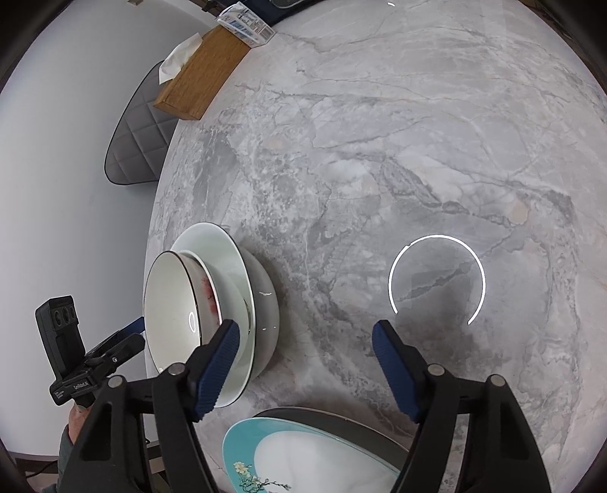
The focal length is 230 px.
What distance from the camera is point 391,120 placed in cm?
16.2

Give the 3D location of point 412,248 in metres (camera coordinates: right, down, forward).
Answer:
(0.074, -0.010, 0.148)

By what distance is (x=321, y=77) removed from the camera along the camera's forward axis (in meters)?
0.208

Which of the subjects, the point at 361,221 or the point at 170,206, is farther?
the point at 170,206

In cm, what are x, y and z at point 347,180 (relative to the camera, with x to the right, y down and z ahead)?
(3.6, -6.8, 18.0)

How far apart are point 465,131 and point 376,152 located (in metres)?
0.080

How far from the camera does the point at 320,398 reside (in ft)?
0.563

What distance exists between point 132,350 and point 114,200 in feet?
2.582

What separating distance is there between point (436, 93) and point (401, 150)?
7.5cm

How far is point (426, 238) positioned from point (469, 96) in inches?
5.56

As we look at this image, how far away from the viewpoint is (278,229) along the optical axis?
21.3 centimetres

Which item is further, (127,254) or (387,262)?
(127,254)

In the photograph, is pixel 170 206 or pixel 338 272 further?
pixel 170 206

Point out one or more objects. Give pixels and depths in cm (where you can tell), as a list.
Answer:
- teal-rimmed flowered plate [303, 455]: 16.1 cm
- wooden tissue box [200, 72]

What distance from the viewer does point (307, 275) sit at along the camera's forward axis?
191mm

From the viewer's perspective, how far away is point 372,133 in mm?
171

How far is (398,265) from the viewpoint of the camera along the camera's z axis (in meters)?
0.152

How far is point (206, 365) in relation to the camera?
2.97 inches
